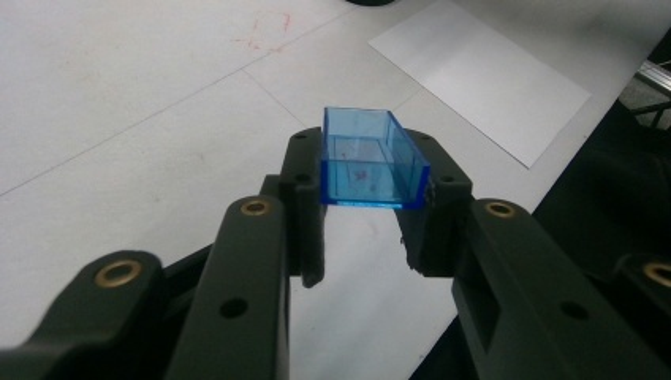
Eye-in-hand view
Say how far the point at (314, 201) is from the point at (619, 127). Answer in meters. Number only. 0.345
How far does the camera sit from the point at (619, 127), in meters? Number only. 0.304
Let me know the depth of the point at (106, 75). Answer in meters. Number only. 0.215
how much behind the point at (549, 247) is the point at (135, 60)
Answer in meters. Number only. 0.157
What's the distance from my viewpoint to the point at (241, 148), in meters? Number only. 0.203
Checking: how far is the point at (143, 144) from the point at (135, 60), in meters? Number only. 0.069
